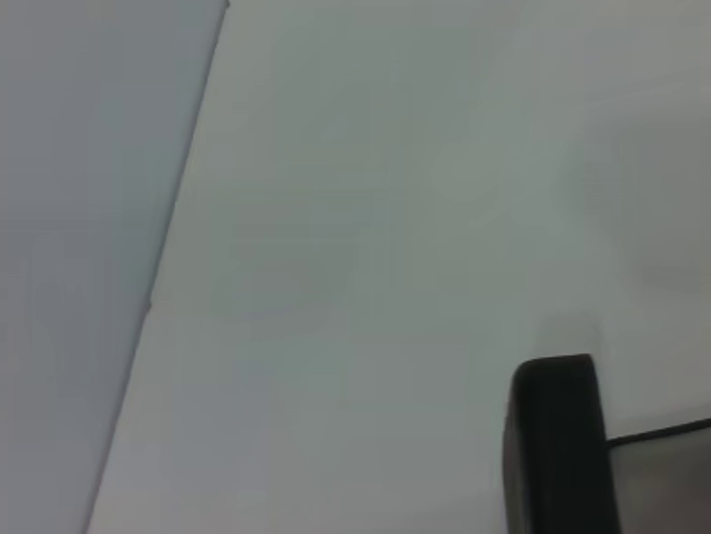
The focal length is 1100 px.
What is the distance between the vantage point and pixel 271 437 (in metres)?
0.353

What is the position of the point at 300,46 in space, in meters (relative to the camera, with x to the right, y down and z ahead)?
(-0.021, -0.085, 0.421)

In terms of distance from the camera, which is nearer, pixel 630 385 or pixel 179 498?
pixel 630 385

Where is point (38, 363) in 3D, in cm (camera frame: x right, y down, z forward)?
(-10.0, 3.1, 34.9)

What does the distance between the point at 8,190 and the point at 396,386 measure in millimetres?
134

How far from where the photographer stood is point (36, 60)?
0.352m

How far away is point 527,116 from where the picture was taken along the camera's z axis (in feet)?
1.160

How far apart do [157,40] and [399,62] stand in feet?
0.297

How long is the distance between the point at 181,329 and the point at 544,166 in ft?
0.461

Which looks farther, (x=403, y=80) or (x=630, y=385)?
(x=403, y=80)

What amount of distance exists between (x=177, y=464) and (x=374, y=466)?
0.247 ft

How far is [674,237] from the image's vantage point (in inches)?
12.22

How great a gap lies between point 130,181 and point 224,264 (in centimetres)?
4.4

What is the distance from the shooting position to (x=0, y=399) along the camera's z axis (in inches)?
13.21

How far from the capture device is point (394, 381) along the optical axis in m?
0.338

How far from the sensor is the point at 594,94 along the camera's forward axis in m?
0.344

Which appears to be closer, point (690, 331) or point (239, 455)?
point (690, 331)

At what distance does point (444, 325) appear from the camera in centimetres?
33.7

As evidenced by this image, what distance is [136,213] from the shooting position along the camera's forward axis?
1.281 feet

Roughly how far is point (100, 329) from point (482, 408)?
13.6 centimetres

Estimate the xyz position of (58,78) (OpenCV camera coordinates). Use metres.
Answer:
(-0.097, -0.062, 0.359)
